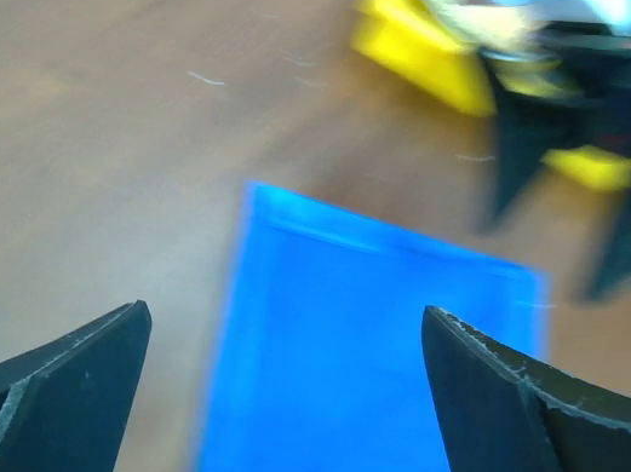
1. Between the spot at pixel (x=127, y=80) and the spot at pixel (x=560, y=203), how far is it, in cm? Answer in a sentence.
The spot at pixel (x=560, y=203) and the spot at pixel (x=127, y=80) sit about 41.5 cm from each other.
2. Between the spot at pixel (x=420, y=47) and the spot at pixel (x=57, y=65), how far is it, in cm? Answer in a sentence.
The spot at pixel (x=57, y=65) and the spot at pixel (x=420, y=47) sit about 28.0 cm from each other.
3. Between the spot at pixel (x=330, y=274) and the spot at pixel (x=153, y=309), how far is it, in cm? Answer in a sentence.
The spot at pixel (x=153, y=309) and the spot at pixel (x=330, y=274) sit about 12.5 cm from each other.
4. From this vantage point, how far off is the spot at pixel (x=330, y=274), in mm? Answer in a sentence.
Seen from the camera, the spot at pixel (x=330, y=274) lies at a depth of 346 mm.
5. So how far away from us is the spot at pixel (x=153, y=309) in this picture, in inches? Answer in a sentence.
The estimated depth of the spot at pixel (x=153, y=309) from the camera is 11.5 in.
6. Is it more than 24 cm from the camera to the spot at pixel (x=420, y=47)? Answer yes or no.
Yes.
